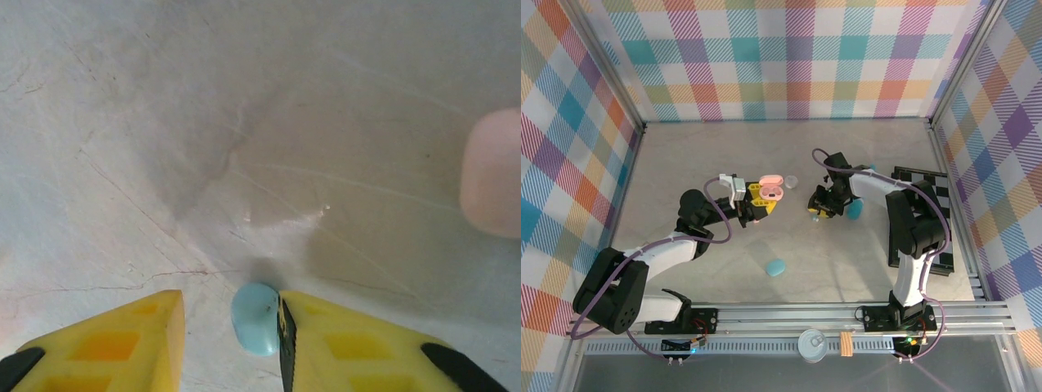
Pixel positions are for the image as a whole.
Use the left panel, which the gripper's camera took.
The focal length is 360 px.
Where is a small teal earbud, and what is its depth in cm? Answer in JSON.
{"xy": [255, 320], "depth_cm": 10.4}
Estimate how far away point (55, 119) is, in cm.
12.0
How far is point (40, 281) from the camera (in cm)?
18.7
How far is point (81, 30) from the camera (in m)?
0.097
